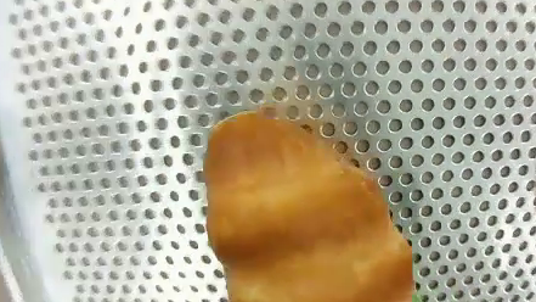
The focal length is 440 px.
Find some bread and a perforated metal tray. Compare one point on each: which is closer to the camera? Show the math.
Bread: pixel (314, 255), depth ≈ 9.7 cm
Perforated metal tray: pixel (453, 18), depth ≈ 14.6 cm
Comparison: 9.7 < 14.6
Closer to the camera: bread
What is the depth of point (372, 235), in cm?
10.2
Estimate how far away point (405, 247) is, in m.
0.11
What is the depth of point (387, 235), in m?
0.10
